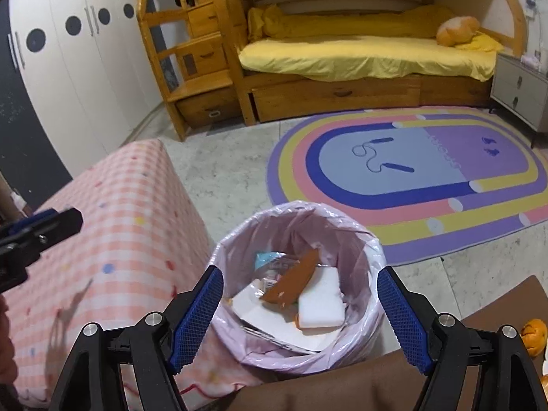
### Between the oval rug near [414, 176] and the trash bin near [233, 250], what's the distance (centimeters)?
It comes to 71 centimeters.

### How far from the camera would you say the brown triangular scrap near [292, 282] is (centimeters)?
I'd estimate 38 centimeters.

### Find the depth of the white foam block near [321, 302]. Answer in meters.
The depth is 0.37 meters.

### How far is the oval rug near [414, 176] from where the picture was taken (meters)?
0.82 meters, roughly.

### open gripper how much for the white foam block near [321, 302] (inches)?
I'd put it at 3 inches.

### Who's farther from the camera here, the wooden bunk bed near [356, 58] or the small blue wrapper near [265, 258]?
The wooden bunk bed is the farther one.

